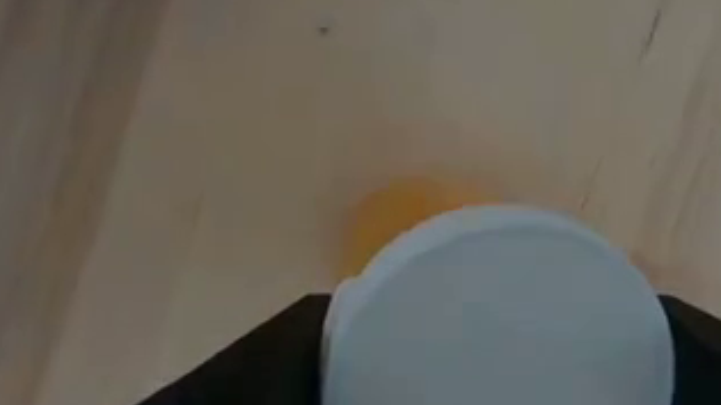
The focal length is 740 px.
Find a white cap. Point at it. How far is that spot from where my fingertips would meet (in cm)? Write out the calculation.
Where the fingertips would meet: at (499, 338), depth: about 11.0 cm
White cap: at (500, 351), depth: about 8.9 cm
Forward = object depth - fingertip depth = 8.9 - 11.0 = -2.1 cm
Right of the fingertips: about -0.2 cm
Down from the fingertips: about -0.2 cm
Distance = sqrt(forward^2 + right^2 + down^2) = sqrt((-2.1)^2 + (-0.2)^2 + (-0.2)^2) = 2.1 cm
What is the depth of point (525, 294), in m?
0.088
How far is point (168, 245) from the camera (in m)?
0.152
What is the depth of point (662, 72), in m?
0.163
